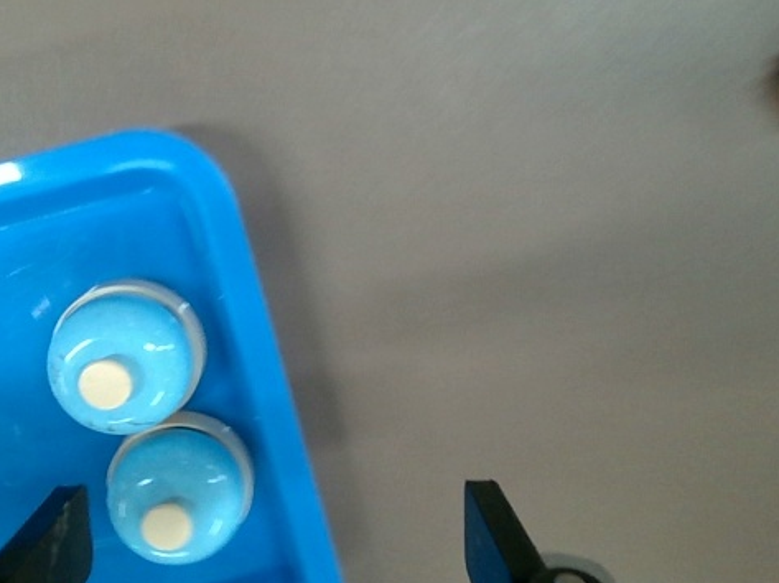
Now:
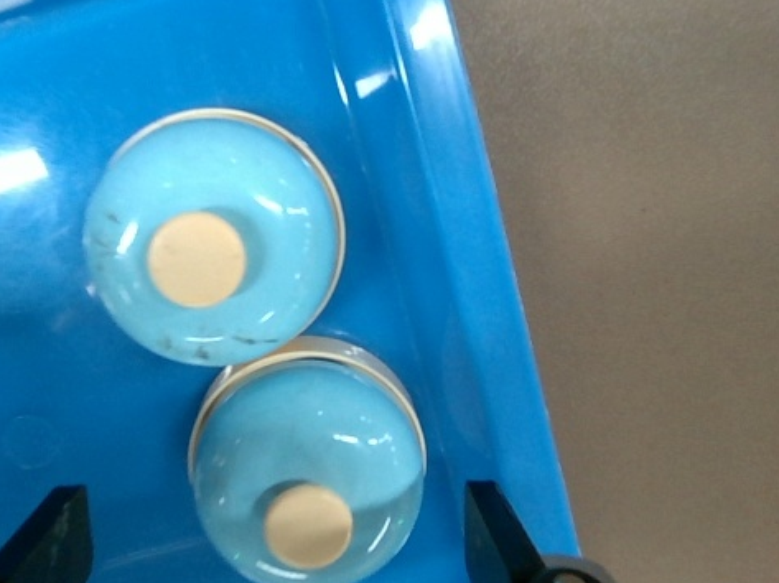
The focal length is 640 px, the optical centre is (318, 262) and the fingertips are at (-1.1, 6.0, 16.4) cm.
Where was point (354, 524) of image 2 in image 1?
[197, 525]
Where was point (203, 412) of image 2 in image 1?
[115, 457]
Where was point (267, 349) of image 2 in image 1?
[149, 426]
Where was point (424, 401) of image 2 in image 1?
[255, 448]
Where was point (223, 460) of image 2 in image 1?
[125, 486]
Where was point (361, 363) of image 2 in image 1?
[208, 429]
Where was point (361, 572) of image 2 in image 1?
[203, 552]
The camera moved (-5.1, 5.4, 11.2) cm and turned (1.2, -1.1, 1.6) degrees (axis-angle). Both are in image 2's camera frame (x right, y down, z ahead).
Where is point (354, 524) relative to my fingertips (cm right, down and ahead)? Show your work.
Match in image 1: (197, 525)
Lens distortion: small
Corrected for the turn = (197, 525) rotated by (-1.2, 1.1, -1.6) degrees = (216, 543)
Shift in x = 216 - 354 = -138 px
Pixels from centre = 216 - 318 = -102 px
Depth = (focal length · move right - pixels from centre · move ahead) / shift = (640 · (-5.1) - (-102) · 11.2) / (-138) = (-3264 - (-1142.4)) / (-138) = -2121.6 / (-138) = 15.4 cm
Right of the camera = (x - centre x) · depth / focal length = (354 - 318) · 15.4 / 640 = 0.9 cm
Down from the camera = (y - centre y) · depth / focal length = (524 - 262) · 15.4 / 640 = 6.3 cm
From the fingertips = (right, down, depth) - fingertips = (0.9, 6.3, 15.4) - (-1.1, 6.0, 16.4) = (2.0, 0.3, -1.0) cm
Between the fingers? yes
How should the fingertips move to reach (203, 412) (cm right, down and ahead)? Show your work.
Match in image 1: (115, 457)
Lens distortion: small
Corrected for the turn = (115, 457) rotated by (-1.2, 1.1, -1.6) degrees = (133, 476)
Shift in x = 133 - 203 = -70 px
Pixels from centre = 133 - 318 = -185 px
Depth = (focal length · move right - pixels from centre · move ahead) / shift = (640 · (-5.1) - (-185) · 11.2) / (-70) = (-3264 - (-2072)) / (-70) = -1192 / (-70) = 17.0 cm
Right of the camera = (x - centre x) · depth / focal length = (203 - 318) · 17.0 / 640 = -3.1 cm
Down from the camera = (y - centre y) · depth / focal length = (412 - 262) · 17.0 / 640 = 4.0 cm
From the fingertips = (right, down, depth) - fingertips = (-3.1, 4.0, 17.0) - (-1.1, 6.0, 16.4) = (-2.0, -2.0, 0.6) cm
Between the fingers? no
